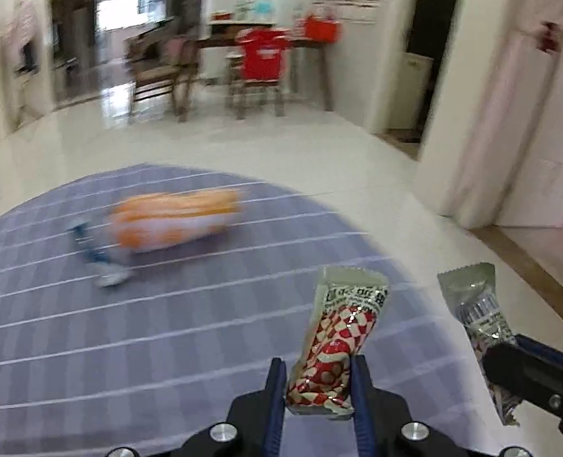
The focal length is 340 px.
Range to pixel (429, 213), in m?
About 1.737 meters
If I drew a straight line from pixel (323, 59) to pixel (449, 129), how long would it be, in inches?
About 71.0 inches
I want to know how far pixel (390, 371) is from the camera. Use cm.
About 19.6 centimeters
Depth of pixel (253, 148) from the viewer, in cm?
About 225.3 centimeters
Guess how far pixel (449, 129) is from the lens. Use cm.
About 155.2 centimeters
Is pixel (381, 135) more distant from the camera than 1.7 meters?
Yes
